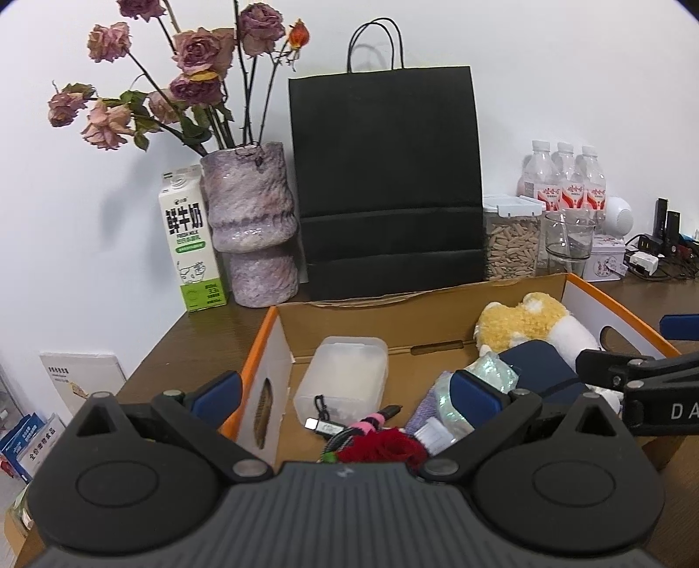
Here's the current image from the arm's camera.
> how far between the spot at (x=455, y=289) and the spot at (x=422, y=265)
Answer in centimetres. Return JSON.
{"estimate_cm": 15}
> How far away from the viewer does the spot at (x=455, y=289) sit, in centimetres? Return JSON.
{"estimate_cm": 32}
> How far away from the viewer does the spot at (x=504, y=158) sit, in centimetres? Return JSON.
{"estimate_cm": 50}
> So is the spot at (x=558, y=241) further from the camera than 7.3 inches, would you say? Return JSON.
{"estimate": true}
